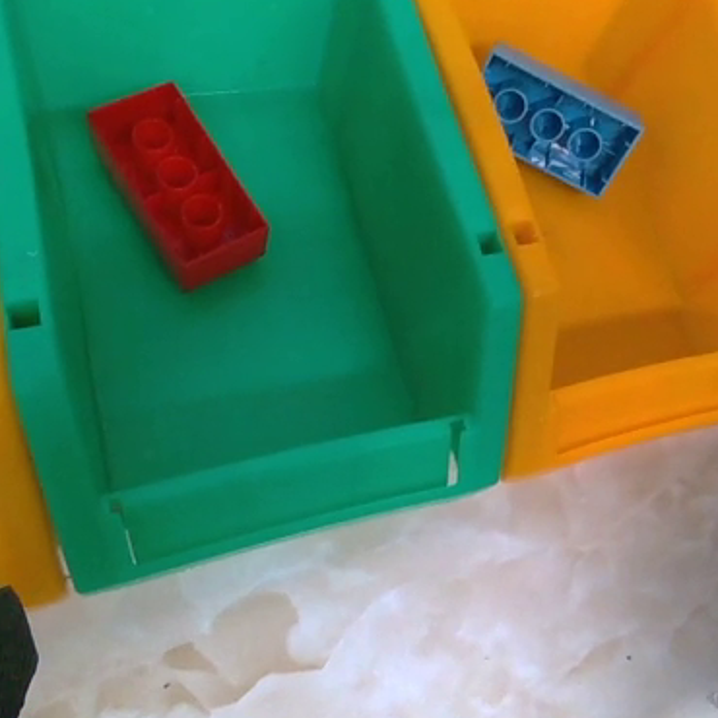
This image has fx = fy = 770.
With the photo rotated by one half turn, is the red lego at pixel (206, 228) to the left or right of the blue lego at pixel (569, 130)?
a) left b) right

b) right

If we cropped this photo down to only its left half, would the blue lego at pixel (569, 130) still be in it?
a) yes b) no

b) no

